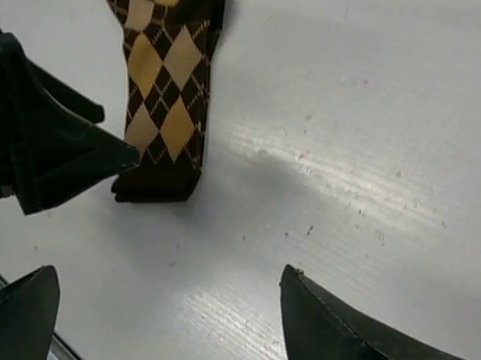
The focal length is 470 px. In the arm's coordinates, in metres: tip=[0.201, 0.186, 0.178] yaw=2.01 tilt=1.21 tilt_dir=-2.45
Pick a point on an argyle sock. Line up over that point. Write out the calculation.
Argyle sock: pixel (168, 8)
Spot straight below the gripper: (334, 310)
Gap right in the picture ≈ -0.114 m
Gap up in the picture ≈ 0.258 m
Picture right, in the arm's axes = (cos(yaw), sin(yaw)) = (cos(2.01), sin(2.01)) = (-0.425, 0.905)
Picture up, in the arm's axes = (-sin(yaw), cos(yaw)) = (-0.905, -0.425)
Move = gap right * picture right + gap up * picture up = -0.114 * (-0.425, 0.905) + 0.258 * (-0.905, -0.425) = (-0.185, -0.213) m
Goal = tip + move = (0.201, 0.186) + (-0.185, -0.213) = (0.016, -0.027) m
Distance to move = sqrt((-0.185)^2 + (-0.213)^2) = 0.282 m
Already lined up (within 0.02 m)? 0.282 >= 0.02, so no
